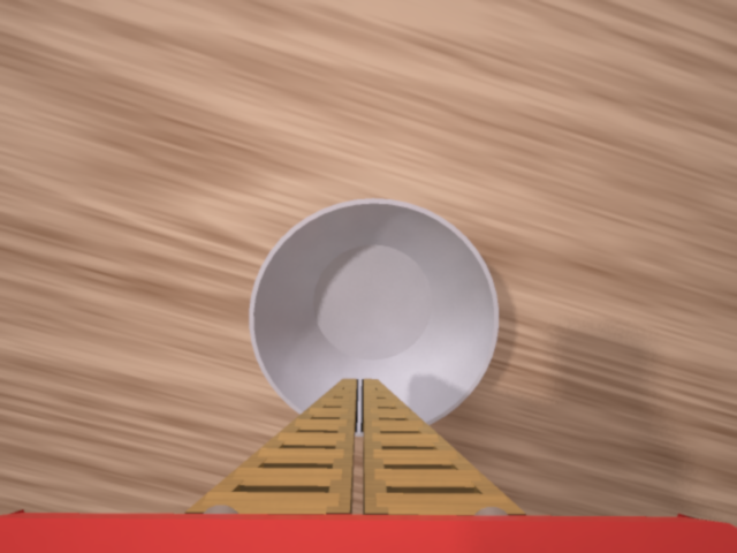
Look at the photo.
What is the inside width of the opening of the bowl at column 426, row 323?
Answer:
approx. 9.2 cm
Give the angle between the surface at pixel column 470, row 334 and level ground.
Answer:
approx. 63 degrees
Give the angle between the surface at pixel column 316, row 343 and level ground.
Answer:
approx. 54 degrees
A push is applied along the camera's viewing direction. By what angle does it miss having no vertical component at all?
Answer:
approx. 79 degrees
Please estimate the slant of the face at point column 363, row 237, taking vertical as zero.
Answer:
approx. 36 degrees
